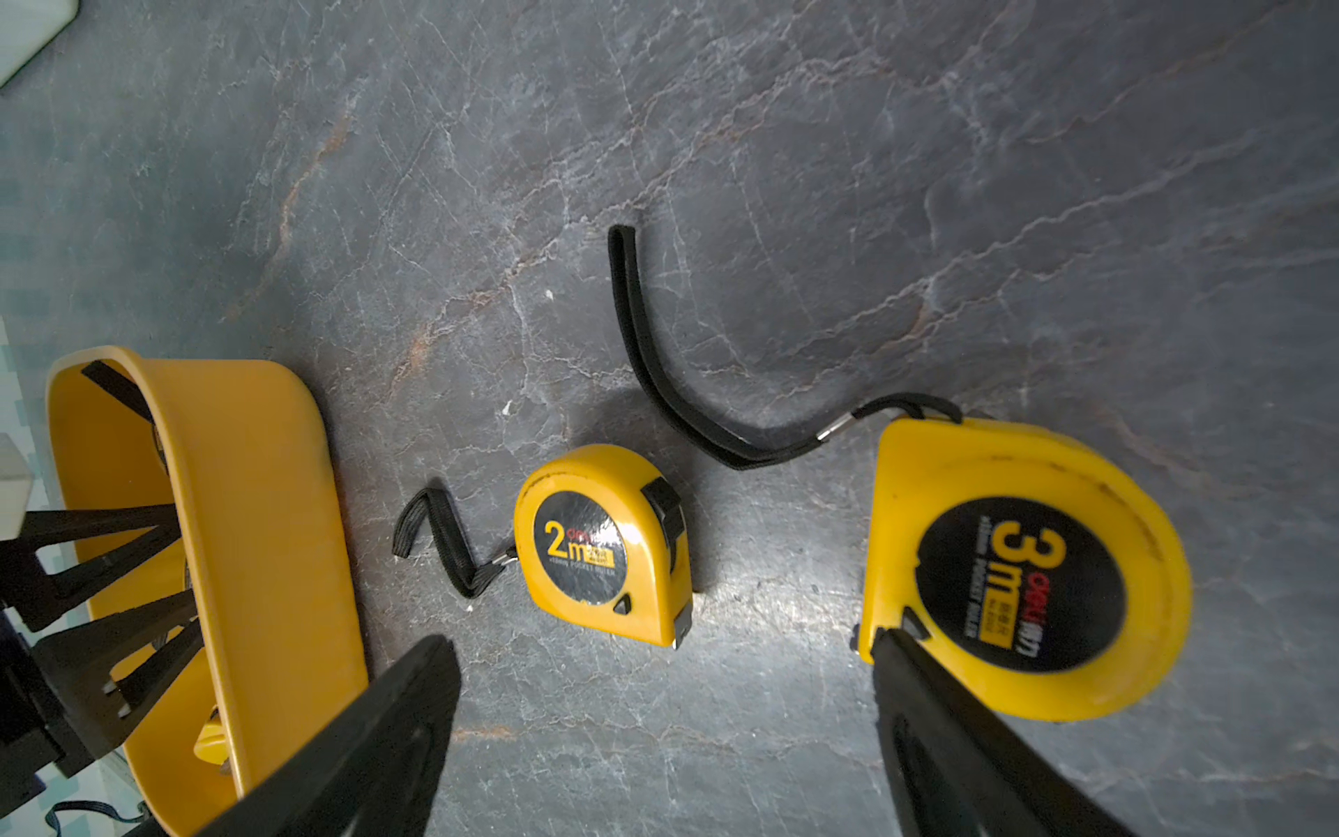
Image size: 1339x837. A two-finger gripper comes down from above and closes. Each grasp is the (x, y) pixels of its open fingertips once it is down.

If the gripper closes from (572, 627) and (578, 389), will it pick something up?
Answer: Yes

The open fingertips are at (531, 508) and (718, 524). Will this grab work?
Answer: Yes

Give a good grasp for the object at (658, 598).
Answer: [[561, 425], [702, 663]]

